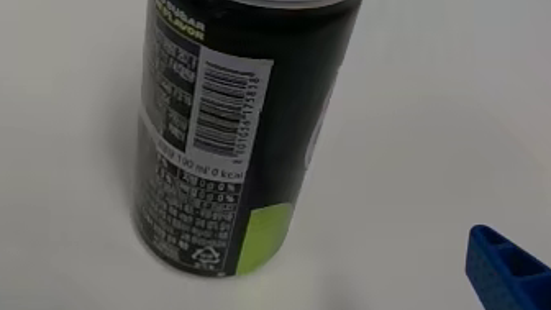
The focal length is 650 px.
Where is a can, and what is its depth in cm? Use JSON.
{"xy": [250, 30], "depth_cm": 14.0}
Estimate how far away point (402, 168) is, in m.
0.25
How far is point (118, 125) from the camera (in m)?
0.25
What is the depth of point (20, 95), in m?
0.25
